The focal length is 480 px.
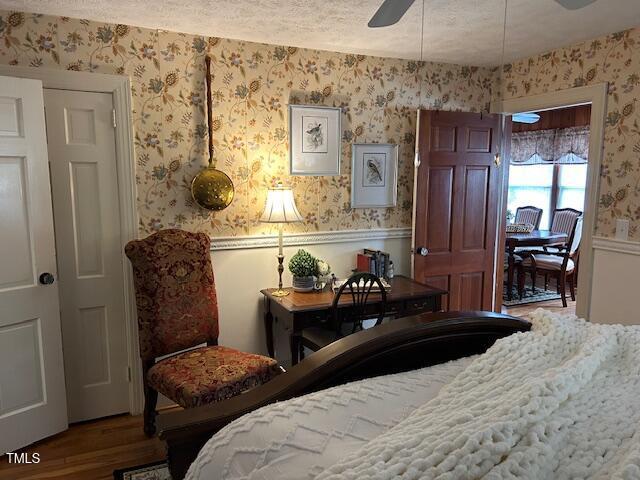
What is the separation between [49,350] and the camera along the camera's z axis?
8.80 feet

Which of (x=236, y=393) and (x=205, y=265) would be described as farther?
(x=205, y=265)

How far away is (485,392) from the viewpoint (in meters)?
1.01

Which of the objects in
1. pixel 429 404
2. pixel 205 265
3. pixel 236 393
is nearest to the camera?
pixel 429 404

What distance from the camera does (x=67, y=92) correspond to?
2717mm

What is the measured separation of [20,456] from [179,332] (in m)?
1.04

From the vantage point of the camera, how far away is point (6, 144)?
2457mm

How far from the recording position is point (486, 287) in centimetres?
398

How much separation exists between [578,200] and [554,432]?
6718 millimetres

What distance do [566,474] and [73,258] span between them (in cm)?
279

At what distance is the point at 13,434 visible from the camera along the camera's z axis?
2594 mm

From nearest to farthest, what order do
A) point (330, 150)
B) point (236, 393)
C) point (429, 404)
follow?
point (429, 404) → point (236, 393) → point (330, 150)

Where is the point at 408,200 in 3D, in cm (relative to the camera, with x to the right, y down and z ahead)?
(69, -31, 378)

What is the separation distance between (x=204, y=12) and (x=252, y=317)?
1.91m

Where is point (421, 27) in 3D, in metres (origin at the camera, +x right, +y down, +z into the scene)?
(0.59, -1.24, 2.81)

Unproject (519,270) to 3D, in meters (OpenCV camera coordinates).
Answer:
(2.42, 0.37, 5.86)

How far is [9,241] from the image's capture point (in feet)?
8.25

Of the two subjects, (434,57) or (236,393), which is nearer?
(236,393)

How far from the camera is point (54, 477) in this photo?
2.44 meters

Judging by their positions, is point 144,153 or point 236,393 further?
point 144,153

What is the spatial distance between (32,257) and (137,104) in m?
1.05

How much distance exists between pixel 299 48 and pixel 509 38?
1.36m

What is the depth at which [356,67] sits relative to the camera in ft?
11.3
